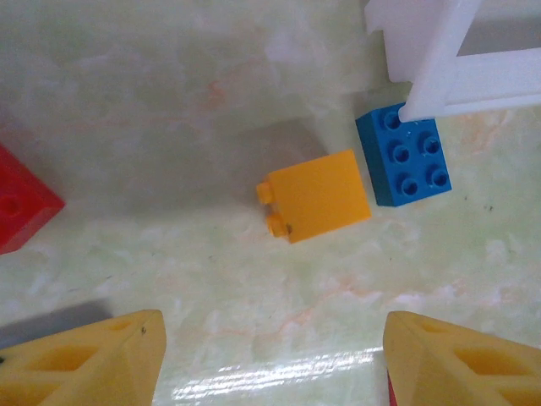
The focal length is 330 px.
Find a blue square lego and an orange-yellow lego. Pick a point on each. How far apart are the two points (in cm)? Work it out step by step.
Blue square lego: at (402, 151), depth ~ 15.8 cm
Orange-yellow lego: at (316, 196), depth ~ 14.2 cm
Offset in the image plane ~ 4.9 cm
Depth offset = 15.8 - 14.2 = 1.6 cm
Straight-line distance = sqrt(offset in the image plane**2 + depth offset**2) = sqrt(4.9**2 + 1.6**2) = 5.2 cm
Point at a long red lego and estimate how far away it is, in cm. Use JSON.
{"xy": [29, 205], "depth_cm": 13.7}
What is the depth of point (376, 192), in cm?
17.6
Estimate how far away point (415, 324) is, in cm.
8.0
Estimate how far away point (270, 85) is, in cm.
16.9
